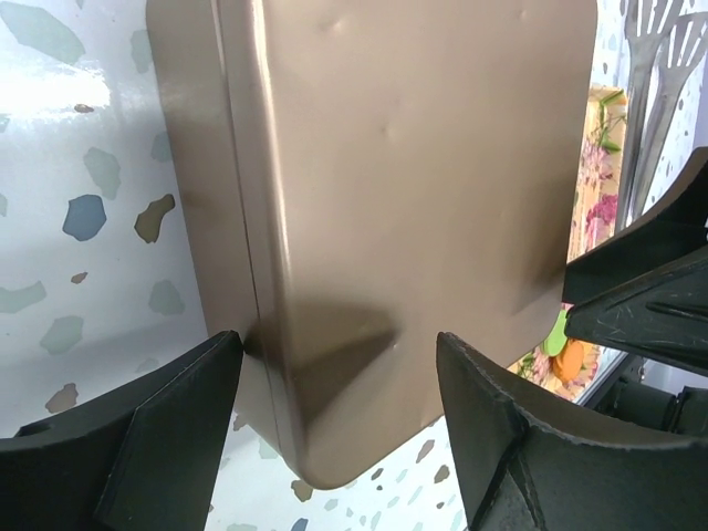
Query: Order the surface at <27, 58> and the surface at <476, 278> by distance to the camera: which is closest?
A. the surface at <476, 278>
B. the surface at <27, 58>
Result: B
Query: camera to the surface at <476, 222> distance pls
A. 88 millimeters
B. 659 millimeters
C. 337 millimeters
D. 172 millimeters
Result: D
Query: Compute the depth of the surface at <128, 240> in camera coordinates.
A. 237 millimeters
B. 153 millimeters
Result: B
